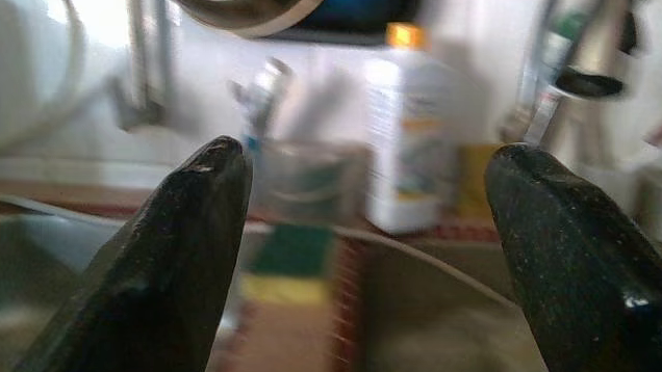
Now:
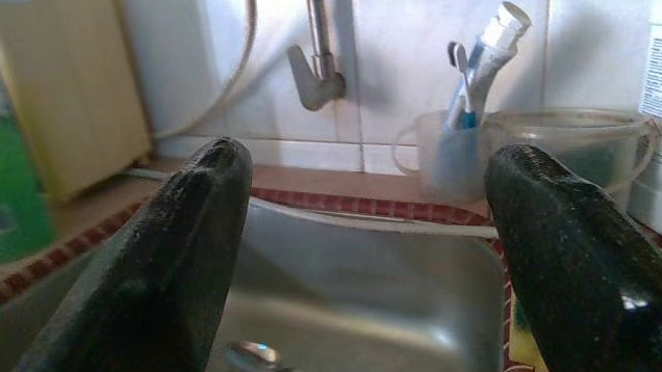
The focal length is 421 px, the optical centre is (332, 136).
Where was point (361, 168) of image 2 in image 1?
hidden
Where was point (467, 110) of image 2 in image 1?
[252, 136]
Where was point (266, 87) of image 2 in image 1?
[89, 114]
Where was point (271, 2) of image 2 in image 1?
[97, 39]
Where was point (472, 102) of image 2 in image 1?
[255, 130]
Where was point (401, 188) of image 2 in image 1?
hidden
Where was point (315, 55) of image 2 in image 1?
[137, 88]
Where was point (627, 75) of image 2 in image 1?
[362, 117]
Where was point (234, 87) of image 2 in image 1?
[57, 113]
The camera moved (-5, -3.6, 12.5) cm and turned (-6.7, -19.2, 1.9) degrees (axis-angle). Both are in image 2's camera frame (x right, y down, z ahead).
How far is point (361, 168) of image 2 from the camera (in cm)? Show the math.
Same point in image 1: hidden, so can't triangulate
Depth by eye ≈ 50.8 cm
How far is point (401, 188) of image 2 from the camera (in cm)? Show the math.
Same point in image 1: hidden, so can't triangulate
Depth by eye ≈ 45.9 cm
